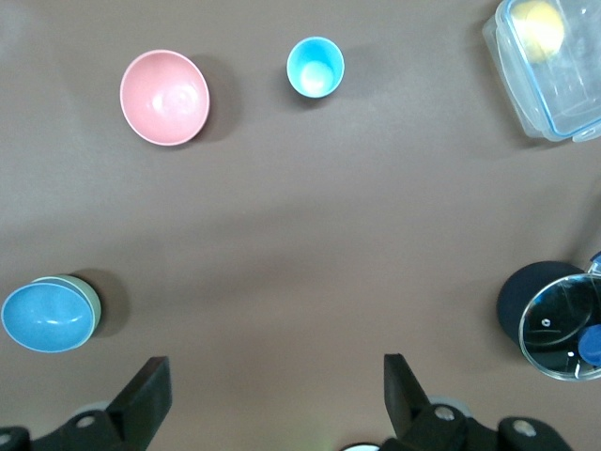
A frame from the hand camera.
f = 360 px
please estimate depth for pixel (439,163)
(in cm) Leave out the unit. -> 57.3
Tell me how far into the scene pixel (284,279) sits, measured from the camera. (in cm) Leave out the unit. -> 63.2
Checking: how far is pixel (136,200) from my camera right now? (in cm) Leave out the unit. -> 62.0
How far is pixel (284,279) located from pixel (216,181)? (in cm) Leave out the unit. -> 20.2
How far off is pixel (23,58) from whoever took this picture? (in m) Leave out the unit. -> 0.581
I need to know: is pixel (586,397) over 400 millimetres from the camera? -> Yep.
